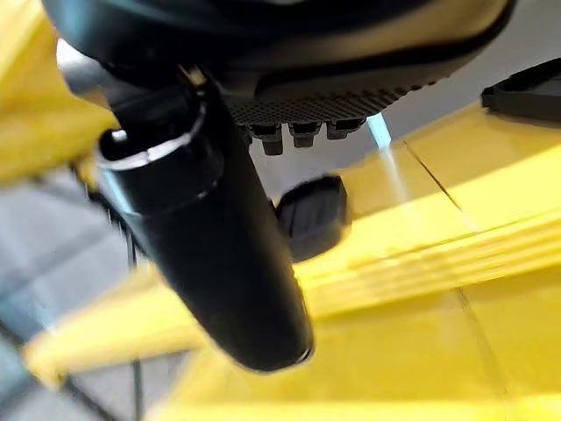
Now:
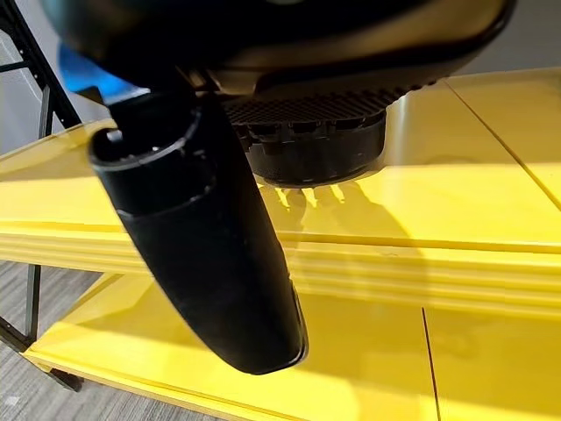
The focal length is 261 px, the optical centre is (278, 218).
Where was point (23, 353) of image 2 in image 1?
out of view
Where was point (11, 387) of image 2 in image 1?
out of view
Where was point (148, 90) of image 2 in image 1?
on the gripper
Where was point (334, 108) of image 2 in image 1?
on the gripper
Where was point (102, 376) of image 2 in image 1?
out of view
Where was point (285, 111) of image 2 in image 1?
on the gripper
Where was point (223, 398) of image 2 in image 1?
out of view
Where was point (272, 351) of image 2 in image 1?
on the gripper
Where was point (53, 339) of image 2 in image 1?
out of view
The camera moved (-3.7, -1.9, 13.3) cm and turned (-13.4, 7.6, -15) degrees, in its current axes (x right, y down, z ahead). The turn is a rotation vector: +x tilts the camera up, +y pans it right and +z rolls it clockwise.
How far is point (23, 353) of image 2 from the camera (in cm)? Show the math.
Match in image 1: out of view, so can't triangulate
Depth by eye: about 61.6 cm
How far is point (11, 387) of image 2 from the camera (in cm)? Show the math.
Match in image 1: out of view, so can't triangulate
Depth by eye: about 78.6 cm
